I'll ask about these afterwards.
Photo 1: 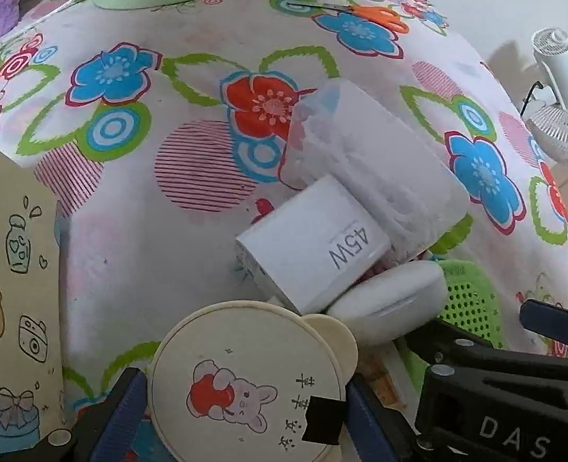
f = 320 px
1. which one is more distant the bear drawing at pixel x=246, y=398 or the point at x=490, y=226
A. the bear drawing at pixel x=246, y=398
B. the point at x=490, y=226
B. the point at x=490, y=226
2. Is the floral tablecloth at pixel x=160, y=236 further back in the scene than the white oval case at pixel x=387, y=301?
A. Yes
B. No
A. Yes
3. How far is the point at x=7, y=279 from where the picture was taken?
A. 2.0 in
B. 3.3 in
B. 3.3 in
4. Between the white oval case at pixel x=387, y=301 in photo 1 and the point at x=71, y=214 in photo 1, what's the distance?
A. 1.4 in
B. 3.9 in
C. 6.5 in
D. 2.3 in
C. 6.5 in
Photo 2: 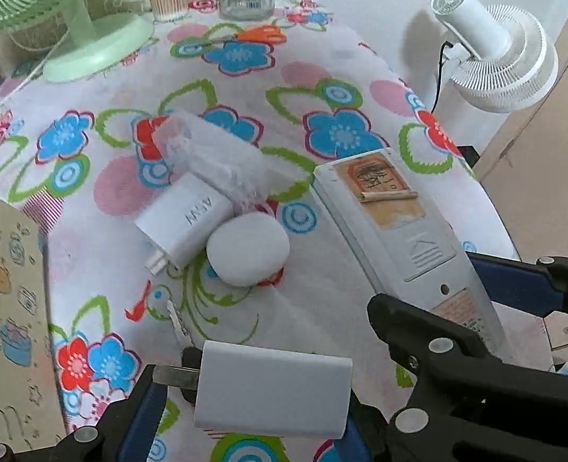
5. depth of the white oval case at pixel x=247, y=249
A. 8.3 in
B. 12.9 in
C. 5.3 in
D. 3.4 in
A. 8.3 in
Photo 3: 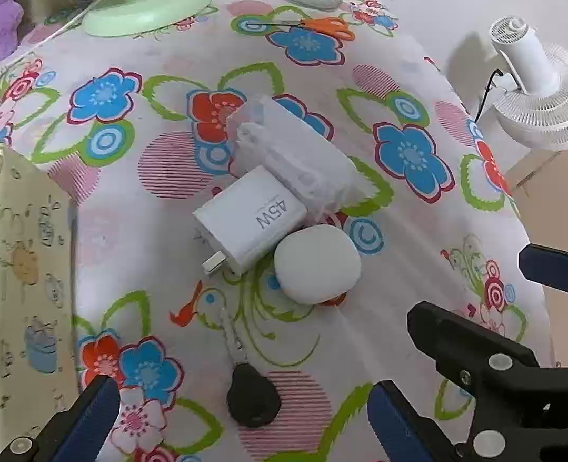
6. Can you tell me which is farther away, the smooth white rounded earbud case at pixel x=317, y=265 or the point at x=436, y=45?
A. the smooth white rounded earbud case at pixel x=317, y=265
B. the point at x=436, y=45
B. the point at x=436, y=45
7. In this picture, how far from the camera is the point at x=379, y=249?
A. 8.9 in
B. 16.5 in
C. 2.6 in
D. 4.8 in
A. 8.9 in
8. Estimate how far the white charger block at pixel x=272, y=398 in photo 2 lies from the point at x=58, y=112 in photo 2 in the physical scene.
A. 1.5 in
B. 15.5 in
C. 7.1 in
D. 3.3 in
B. 15.5 in
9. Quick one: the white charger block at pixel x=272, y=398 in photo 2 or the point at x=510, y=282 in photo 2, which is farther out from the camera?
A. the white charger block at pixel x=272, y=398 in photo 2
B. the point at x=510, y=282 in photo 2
B. the point at x=510, y=282 in photo 2
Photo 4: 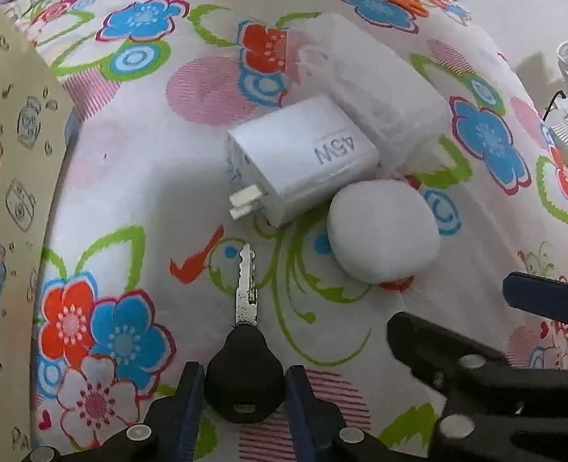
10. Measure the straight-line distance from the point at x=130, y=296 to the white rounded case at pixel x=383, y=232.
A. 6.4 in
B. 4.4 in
B. 4.4 in
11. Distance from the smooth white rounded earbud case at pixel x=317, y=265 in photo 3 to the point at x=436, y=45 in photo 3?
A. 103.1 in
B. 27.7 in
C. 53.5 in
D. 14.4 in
B. 27.7 in
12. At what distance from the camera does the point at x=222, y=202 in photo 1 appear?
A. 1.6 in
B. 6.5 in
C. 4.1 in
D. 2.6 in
B. 6.5 in
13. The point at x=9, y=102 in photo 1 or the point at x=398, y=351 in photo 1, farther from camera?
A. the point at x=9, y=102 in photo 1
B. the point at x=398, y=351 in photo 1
A. the point at x=9, y=102 in photo 1
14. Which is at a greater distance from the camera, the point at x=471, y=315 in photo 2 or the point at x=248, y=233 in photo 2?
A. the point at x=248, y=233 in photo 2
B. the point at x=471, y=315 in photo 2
A. the point at x=248, y=233 in photo 2
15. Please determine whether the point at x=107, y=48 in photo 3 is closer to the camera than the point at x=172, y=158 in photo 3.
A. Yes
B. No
B. No
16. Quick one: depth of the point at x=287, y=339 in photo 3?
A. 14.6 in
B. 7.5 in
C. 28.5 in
B. 7.5 in
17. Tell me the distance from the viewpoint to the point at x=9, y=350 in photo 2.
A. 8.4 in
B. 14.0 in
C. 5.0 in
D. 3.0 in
C. 5.0 in
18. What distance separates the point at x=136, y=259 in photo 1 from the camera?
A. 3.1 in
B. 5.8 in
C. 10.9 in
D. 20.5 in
B. 5.8 in
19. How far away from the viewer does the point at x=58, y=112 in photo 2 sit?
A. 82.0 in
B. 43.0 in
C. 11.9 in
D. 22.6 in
C. 11.9 in
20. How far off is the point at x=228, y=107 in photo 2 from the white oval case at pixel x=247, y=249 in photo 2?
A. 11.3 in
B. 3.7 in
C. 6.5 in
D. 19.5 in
C. 6.5 in
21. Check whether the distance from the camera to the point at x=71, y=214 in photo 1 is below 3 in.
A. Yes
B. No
B. No
